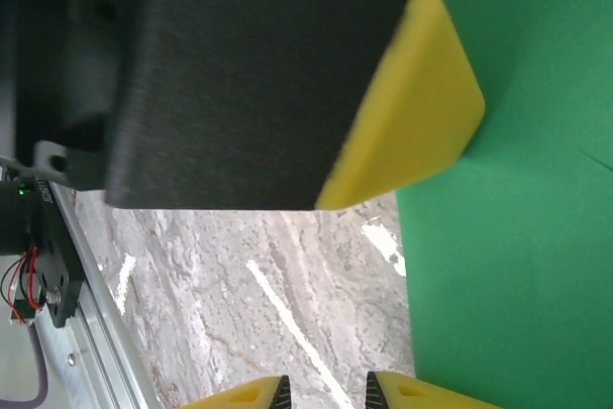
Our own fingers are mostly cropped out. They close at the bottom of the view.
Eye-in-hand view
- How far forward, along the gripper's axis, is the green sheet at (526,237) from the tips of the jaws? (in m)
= 0.006
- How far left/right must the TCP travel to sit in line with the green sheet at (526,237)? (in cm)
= right by 4.1
